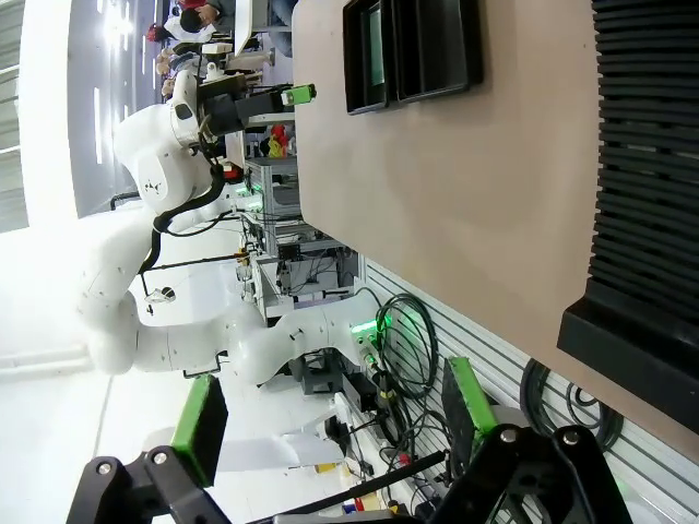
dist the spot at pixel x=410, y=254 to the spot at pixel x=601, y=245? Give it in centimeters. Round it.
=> 32 cm
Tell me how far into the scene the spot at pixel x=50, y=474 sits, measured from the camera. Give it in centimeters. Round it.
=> 245 cm
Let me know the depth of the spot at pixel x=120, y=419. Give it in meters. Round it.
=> 3.32 m
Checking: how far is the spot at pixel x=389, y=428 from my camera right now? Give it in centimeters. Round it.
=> 108 cm
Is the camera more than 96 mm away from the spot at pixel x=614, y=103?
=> Yes
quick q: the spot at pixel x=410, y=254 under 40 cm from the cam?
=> No
